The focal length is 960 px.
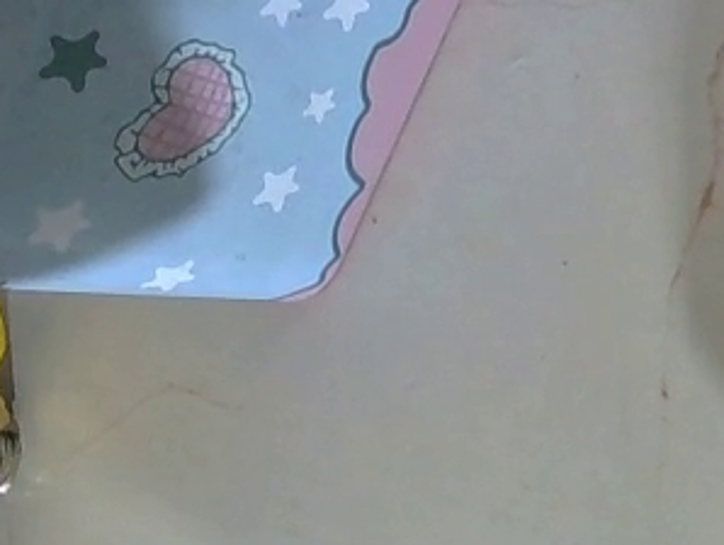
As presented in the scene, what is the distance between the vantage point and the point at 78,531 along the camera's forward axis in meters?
0.188

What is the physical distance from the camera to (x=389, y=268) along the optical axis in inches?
5.40

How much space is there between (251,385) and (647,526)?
7.1cm

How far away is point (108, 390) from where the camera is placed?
0.604 feet

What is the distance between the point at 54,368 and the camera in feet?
0.647

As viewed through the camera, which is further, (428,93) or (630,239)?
(428,93)

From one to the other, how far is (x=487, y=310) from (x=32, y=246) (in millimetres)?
56

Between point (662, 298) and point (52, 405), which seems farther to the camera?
point (52, 405)

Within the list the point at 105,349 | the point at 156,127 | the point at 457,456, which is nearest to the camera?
the point at 156,127

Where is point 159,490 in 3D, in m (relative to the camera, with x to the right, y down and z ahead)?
(-0.035, 0.038, 0.172)

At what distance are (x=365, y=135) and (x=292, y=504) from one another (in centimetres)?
5.9

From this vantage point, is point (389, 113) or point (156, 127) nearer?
point (156, 127)

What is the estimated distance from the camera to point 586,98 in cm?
11.7

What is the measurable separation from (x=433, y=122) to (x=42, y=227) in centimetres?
5.6

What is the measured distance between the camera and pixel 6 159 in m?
0.094

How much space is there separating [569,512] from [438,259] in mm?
38

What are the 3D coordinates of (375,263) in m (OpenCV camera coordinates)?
(0.002, -0.001, 0.140)

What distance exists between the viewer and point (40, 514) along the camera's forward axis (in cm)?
19.8

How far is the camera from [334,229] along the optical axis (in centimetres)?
13.4

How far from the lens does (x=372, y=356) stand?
139 mm

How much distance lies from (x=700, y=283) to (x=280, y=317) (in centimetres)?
7.0

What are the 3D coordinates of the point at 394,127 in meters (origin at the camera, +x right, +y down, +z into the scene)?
(0.005, -0.020, 0.132)

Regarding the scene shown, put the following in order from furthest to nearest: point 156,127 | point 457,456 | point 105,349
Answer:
point 105,349 → point 457,456 → point 156,127
